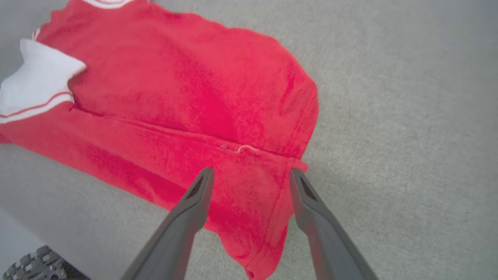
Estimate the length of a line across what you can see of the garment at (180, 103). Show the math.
Actual size ~ 20.8 cm
Edges: (131, 193), (223, 27)
Apparent size = sqrt((223 - 131)**2 + (193 - 27)**2) = 190 px
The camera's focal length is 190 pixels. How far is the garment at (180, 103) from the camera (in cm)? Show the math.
Depth = focal length * actual size / apparent size = 190 * 20.8 / 190 = 20.8 cm
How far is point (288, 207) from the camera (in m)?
0.149
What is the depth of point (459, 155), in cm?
16.5
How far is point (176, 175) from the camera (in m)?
0.181
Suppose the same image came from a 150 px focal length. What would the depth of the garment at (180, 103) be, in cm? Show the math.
Depth = focal length * actual size / apparent size = 150 * 20.8 / 190 = 16.4 cm
